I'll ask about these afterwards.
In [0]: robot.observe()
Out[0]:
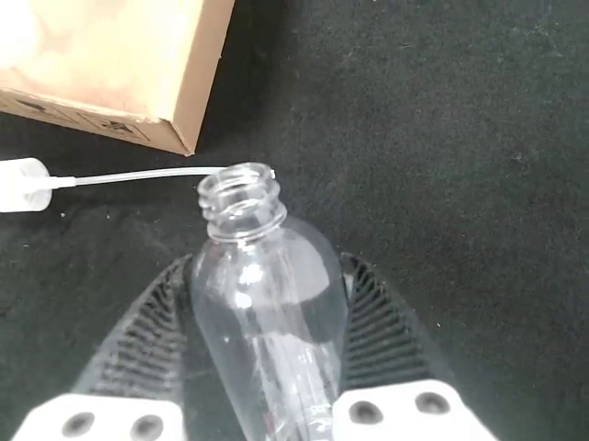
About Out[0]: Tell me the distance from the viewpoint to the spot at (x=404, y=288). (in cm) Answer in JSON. {"estimate_cm": 19.3}
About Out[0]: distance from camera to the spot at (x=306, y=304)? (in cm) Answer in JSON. {"estimate_cm": 10.5}
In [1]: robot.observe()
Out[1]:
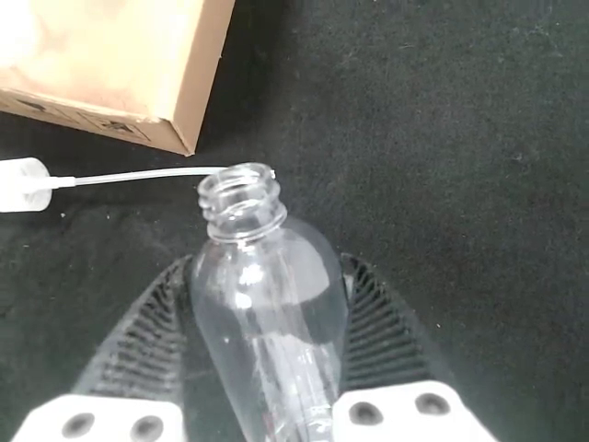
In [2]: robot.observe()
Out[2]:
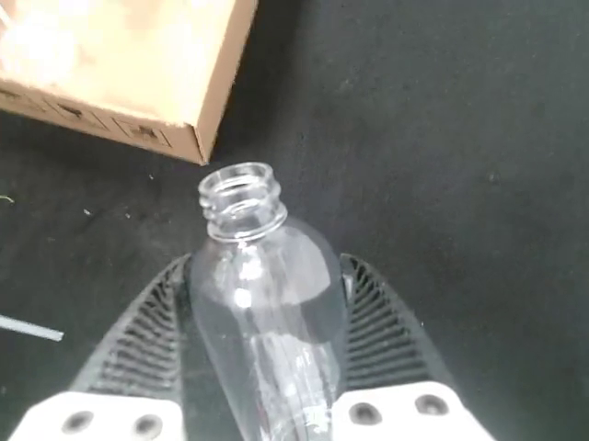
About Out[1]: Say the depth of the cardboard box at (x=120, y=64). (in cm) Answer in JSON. {"estimate_cm": 15.9}
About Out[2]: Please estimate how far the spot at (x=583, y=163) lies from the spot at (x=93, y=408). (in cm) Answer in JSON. {"estimate_cm": 25.8}
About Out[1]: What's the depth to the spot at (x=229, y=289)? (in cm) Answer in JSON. {"estimate_cm": 10.4}
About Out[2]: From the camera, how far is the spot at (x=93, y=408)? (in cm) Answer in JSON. {"estimate_cm": 7.7}
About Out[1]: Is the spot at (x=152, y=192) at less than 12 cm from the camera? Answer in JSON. {"estimate": false}
